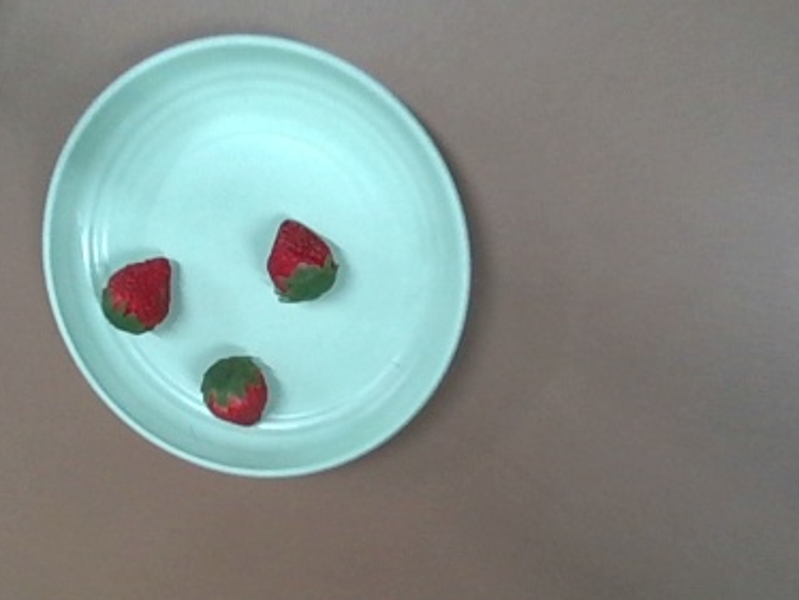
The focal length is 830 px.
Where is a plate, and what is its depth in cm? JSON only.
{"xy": [257, 255], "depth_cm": 39.2}
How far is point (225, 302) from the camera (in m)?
0.402
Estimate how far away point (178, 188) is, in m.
0.387
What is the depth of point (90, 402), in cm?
44.1
